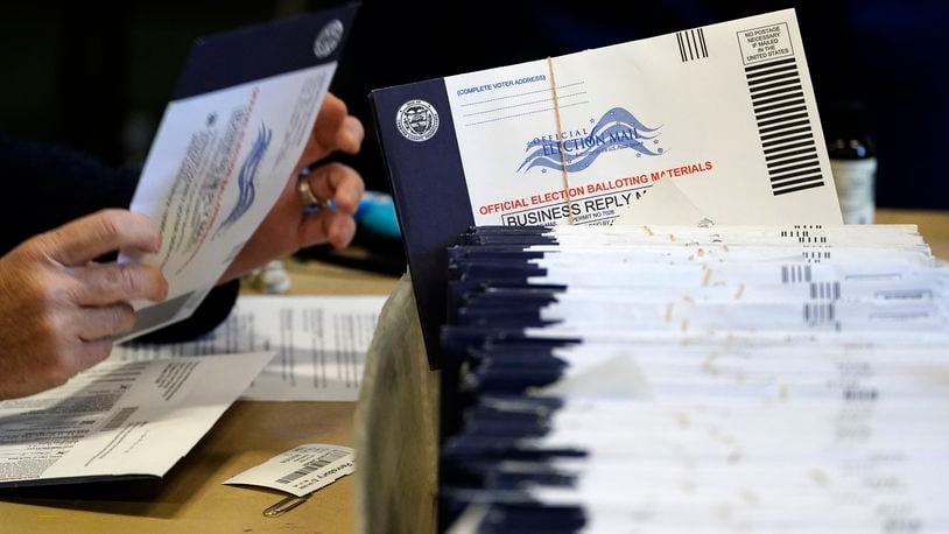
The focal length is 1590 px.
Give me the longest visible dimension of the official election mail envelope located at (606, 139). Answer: 225 millimetres
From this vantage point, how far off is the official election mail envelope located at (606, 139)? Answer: 837 millimetres
